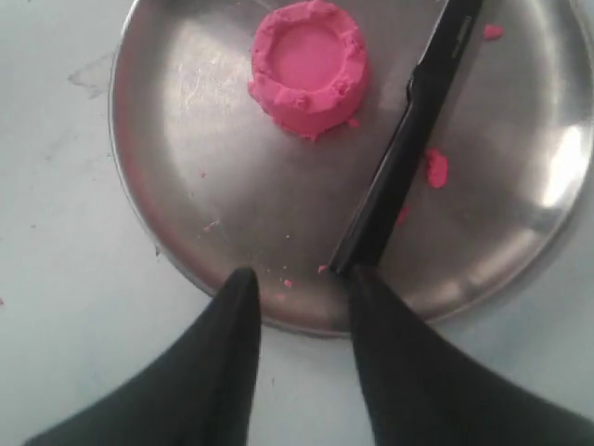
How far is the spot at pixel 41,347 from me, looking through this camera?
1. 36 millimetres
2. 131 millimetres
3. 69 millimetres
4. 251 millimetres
4
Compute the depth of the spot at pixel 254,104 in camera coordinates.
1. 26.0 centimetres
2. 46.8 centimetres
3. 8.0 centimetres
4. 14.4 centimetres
1
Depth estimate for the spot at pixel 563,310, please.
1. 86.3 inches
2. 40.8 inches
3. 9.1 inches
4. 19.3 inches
3
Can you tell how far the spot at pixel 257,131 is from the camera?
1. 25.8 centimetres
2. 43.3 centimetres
1
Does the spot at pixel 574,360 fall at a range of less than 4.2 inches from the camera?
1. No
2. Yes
1
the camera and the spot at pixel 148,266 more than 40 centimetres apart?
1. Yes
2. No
2
